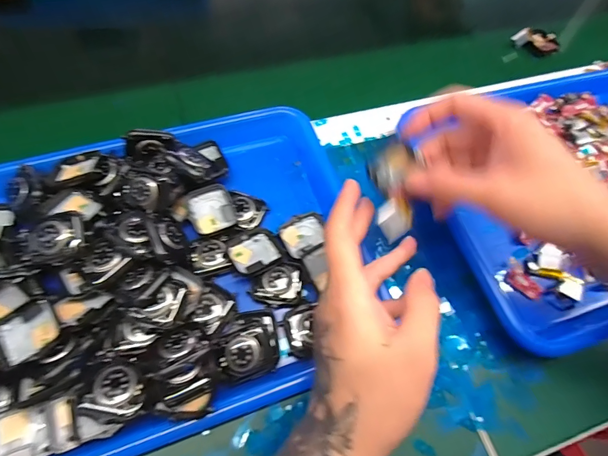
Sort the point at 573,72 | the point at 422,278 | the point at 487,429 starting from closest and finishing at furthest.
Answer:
1. the point at 422,278
2. the point at 487,429
3. the point at 573,72

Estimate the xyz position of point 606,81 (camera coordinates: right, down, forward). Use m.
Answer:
(0.367, -0.180, 0.446)

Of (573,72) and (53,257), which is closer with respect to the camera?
(53,257)

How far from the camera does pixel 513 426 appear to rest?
29.4 centimetres

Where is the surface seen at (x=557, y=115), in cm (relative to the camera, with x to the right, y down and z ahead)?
(26.7, -12.1, 38.9)

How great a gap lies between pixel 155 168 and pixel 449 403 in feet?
0.99

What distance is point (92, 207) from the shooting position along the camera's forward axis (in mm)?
289

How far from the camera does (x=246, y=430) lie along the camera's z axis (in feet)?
0.90

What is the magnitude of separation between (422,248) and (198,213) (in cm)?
21.0

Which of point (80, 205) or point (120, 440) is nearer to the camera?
point (120, 440)

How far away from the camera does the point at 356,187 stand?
0.813ft

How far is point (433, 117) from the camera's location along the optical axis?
0.854 feet

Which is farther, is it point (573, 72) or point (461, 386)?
point (573, 72)

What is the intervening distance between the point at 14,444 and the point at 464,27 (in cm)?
143.1

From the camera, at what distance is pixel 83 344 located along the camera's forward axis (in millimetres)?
257

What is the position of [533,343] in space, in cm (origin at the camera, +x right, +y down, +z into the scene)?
(17.1, 8.5, 29.1)

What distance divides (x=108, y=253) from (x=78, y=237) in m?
0.03

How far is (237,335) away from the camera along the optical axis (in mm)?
278

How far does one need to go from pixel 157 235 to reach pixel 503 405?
296 millimetres

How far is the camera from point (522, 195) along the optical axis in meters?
0.22

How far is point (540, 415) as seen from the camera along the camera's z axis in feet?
0.99

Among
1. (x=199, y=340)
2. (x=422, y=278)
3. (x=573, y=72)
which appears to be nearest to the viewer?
(x=422, y=278)
